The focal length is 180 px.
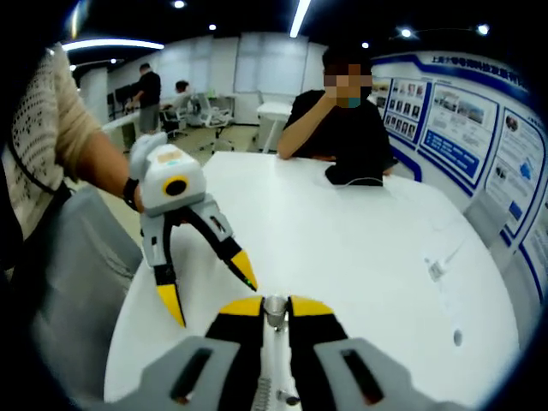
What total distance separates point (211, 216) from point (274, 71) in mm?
4329

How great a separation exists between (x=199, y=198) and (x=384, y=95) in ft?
12.694

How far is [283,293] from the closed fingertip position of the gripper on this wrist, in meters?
0.128

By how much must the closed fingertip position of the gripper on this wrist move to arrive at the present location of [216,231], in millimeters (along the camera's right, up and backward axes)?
(-73, 39, -71)

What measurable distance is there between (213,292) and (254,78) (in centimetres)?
440.5

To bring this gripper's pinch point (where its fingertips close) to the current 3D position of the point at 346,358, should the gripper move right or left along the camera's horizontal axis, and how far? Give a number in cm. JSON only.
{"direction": "right", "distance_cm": 2.1}

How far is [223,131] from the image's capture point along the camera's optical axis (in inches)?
143.45

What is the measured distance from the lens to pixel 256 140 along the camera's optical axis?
124.65 inches

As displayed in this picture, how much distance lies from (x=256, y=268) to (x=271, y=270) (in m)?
0.024

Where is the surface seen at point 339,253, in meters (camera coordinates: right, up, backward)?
(0.114, -0.077, -0.310)

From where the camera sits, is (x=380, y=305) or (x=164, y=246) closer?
(x=164, y=246)

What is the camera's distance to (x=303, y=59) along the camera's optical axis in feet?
9.691

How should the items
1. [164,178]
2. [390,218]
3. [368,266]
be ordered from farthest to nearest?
1. [390,218]
2. [368,266]
3. [164,178]

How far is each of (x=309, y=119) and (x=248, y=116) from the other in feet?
13.235

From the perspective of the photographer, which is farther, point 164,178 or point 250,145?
point 250,145

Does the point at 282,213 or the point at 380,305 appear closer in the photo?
the point at 380,305

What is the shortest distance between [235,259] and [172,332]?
13.9 cm

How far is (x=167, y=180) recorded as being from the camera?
0.465ft

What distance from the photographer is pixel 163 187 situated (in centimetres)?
14.4

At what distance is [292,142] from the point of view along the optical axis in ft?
1.851

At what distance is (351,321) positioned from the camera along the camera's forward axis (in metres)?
0.207

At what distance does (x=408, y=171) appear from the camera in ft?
6.981

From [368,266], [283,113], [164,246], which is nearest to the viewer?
[164,246]

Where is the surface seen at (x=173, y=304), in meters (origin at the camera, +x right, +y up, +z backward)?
(-0.102, -0.092, -0.139)

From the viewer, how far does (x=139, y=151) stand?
13.0 cm

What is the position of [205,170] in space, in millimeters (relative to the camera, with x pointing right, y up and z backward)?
(-217, 123, -505)

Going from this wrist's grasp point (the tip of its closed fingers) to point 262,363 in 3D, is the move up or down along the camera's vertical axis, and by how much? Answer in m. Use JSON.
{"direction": "down", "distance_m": 0.118}
